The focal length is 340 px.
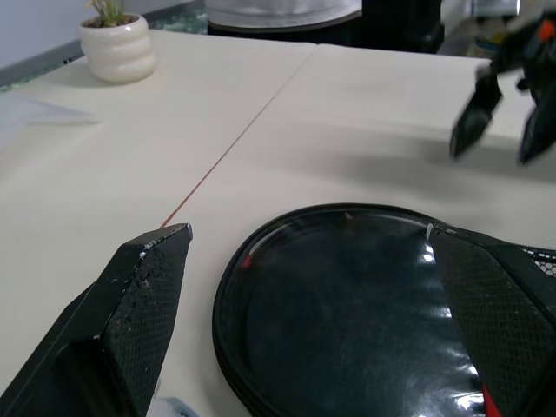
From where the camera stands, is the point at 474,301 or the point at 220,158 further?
the point at 220,158

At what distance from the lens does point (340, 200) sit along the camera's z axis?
28.4 centimetres

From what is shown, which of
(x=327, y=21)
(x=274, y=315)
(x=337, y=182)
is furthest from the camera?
(x=327, y=21)

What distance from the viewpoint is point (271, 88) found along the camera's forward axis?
470 millimetres

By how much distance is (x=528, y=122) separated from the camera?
0.735 feet

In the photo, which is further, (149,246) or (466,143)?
(466,143)

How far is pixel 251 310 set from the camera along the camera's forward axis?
20.1 cm

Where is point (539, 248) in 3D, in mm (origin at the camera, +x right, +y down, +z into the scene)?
(187, 26, 240)

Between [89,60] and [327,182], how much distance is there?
16.03 inches

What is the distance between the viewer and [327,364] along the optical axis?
18.0cm

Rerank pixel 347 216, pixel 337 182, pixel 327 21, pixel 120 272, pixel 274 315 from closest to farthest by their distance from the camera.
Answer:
pixel 120 272
pixel 274 315
pixel 347 216
pixel 337 182
pixel 327 21

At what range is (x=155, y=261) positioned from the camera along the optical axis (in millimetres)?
75

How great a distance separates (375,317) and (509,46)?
214 millimetres

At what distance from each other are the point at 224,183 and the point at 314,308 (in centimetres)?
14.9

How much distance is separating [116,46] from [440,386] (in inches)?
20.82

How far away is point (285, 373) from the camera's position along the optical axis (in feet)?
0.57

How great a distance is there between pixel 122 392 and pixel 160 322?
1.7 centimetres

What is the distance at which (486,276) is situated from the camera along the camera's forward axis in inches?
2.85

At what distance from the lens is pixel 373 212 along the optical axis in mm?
261

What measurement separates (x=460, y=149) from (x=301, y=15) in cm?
64.3

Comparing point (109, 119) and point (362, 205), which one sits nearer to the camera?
point (362, 205)

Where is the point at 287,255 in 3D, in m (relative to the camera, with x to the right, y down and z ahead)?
(0.007, 0.030, 0.232)

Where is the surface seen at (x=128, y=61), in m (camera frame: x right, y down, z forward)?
(-0.213, -0.215, 0.481)
